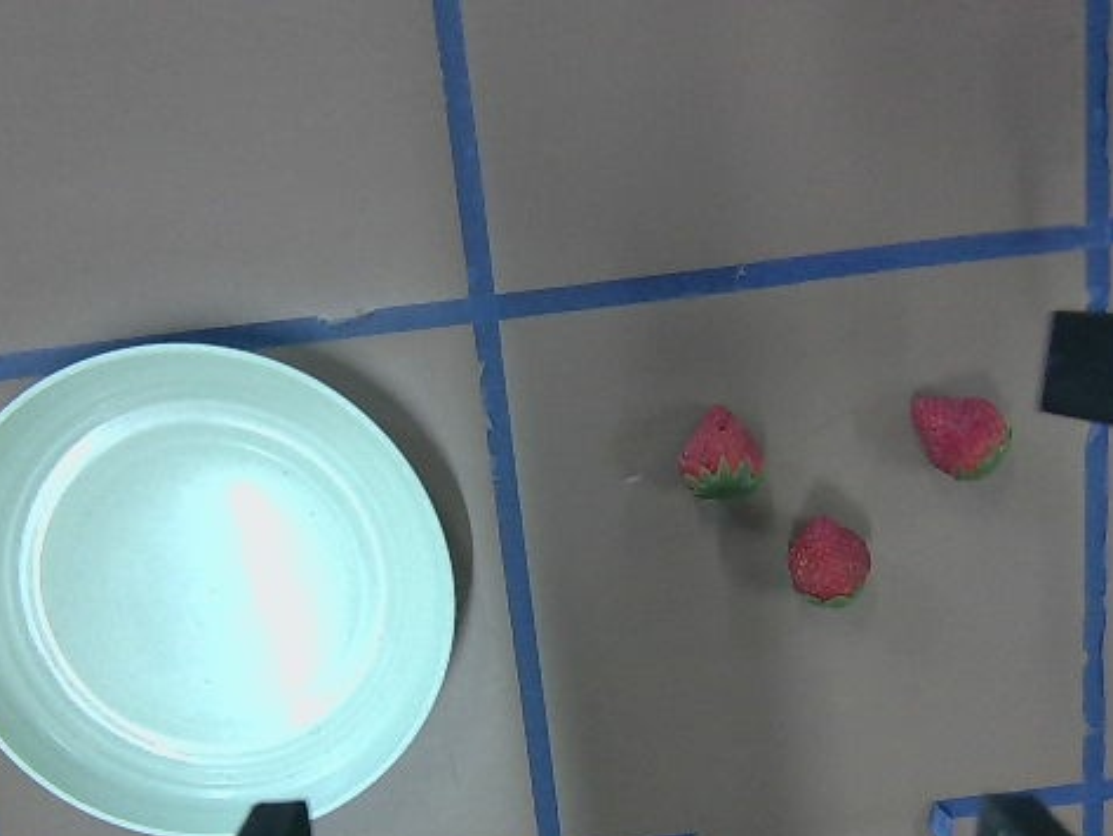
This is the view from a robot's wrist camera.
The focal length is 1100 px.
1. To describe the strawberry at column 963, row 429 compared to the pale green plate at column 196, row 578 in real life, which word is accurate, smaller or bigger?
smaller
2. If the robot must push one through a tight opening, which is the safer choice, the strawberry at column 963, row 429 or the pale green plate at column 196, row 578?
the strawberry
